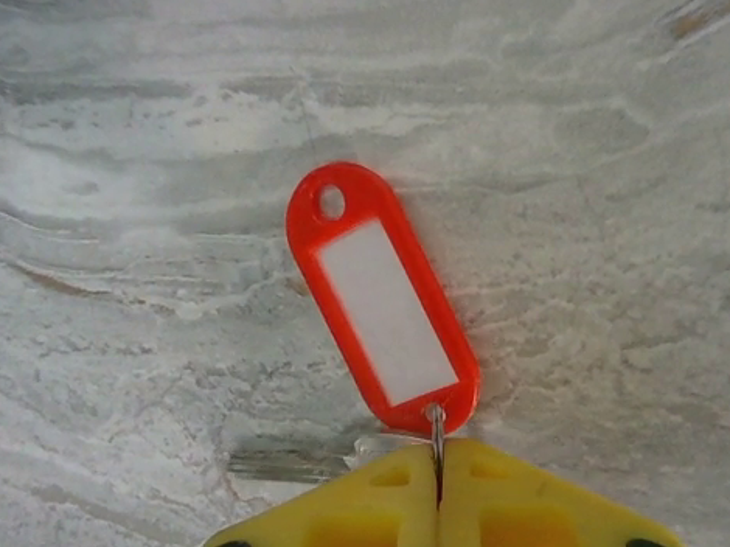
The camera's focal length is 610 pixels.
Prompt: how far are the fingertips from the flat silvery blade seen at (288, 460) (m)?
Response: 0.042 meters

Prompt: how far ahead along the gripper direction is the red-and-white key seen at (384, 302)
Report lengths in m.
Response: 0.018 meters

Prompt: How much should the hand move in the plane perpendicular to the gripper's axis to point right at the red-and-white key seen at (384, 302) (m)?
Response: Left by 0.009 meters; up by 0.020 meters

